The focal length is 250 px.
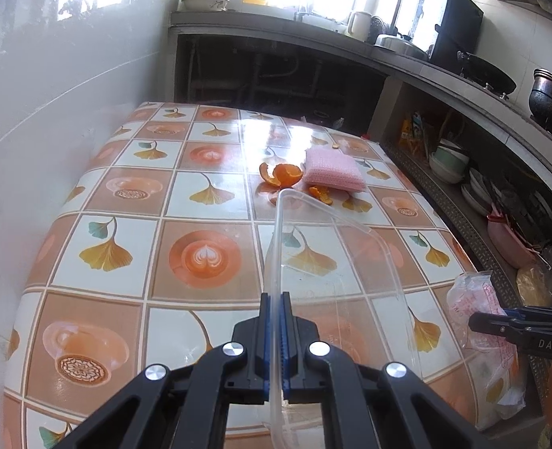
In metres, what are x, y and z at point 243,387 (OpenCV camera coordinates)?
(-0.010, 0.049, 0.062)

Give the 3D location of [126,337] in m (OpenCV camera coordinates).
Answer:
(-0.108, 0.079, 0.140)

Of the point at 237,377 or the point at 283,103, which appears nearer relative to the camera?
the point at 237,377

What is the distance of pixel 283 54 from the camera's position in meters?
1.01

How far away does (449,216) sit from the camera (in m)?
0.73

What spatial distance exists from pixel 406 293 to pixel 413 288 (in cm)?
1.5

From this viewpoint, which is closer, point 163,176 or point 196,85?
point 163,176

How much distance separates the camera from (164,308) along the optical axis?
16.9 cm

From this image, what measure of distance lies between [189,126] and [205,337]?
40.0cm

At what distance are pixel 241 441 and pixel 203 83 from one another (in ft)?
5.34

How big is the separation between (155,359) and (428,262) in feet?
1.05

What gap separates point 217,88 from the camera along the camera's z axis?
4.410 ft

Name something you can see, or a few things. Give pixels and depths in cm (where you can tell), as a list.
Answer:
- tiled table (118,196): 24.3 cm
- clear plastic container (334,276)

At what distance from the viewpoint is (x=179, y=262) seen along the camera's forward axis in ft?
0.67

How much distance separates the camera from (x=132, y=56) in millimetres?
437

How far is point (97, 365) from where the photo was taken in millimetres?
116

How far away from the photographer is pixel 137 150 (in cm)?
32.9

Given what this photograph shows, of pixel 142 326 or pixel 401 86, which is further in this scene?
pixel 401 86
